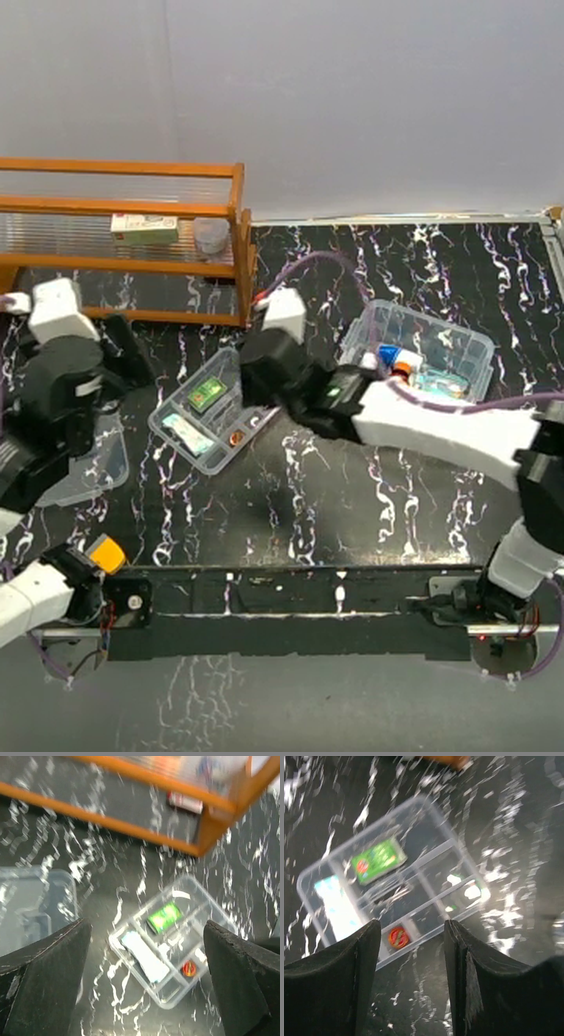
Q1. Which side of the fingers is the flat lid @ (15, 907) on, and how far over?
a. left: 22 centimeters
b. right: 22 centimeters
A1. a

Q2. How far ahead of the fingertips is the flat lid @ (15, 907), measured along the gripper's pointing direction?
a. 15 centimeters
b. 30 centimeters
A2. a

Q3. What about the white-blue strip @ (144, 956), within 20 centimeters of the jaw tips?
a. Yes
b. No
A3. b

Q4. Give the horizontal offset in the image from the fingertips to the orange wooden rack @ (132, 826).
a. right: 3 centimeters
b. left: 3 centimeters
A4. b

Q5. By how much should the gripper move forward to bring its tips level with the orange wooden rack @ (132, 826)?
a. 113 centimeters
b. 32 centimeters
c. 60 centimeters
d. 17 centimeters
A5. b

